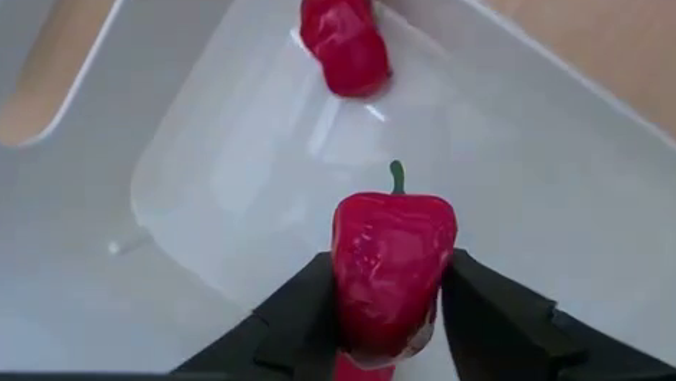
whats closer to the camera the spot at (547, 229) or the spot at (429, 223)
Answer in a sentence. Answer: Measured from the camera, the closer of the spot at (547, 229) and the spot at (429, 223) is the spot at (429, 223).
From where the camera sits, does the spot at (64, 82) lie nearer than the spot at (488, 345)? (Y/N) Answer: N.
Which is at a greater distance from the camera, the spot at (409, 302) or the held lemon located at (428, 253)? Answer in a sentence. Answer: This photo doesn't show any held lemon.
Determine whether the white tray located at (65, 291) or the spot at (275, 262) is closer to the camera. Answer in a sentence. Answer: Comparing the white tray located at (65, 291) with the spot at (275, 262), the nearer to the camera is the white tray located at (65, 291).
